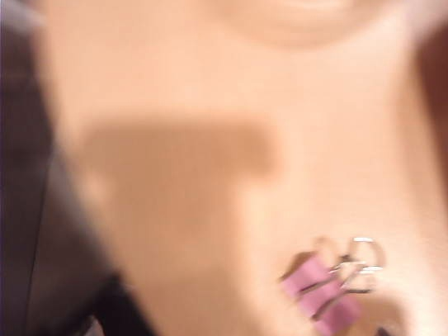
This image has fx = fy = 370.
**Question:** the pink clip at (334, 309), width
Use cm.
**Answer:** roughly 1.7 centimetres

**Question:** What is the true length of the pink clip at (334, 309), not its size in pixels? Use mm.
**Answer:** roughly 27 millimetres

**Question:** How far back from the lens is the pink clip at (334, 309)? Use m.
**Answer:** roughly 0.141 metres

